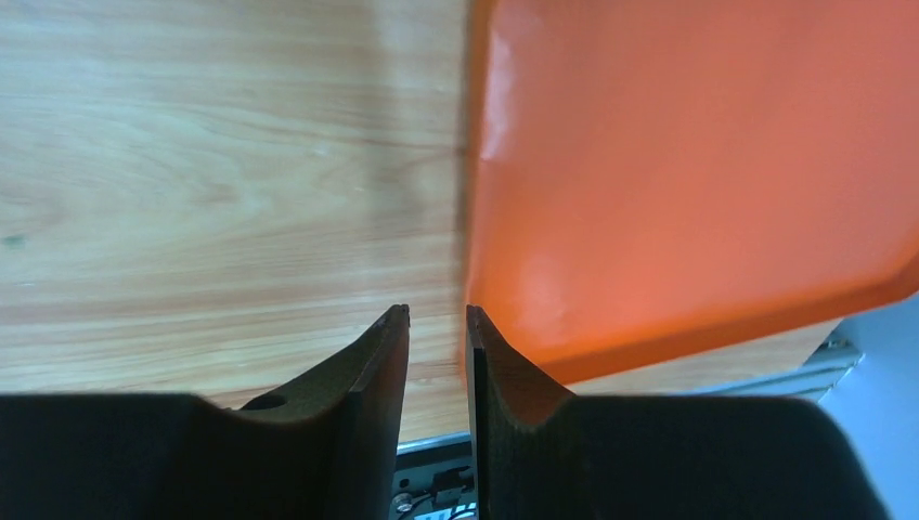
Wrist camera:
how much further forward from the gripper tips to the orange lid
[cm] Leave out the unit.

8.2

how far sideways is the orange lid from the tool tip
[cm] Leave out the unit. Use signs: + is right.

+10.4

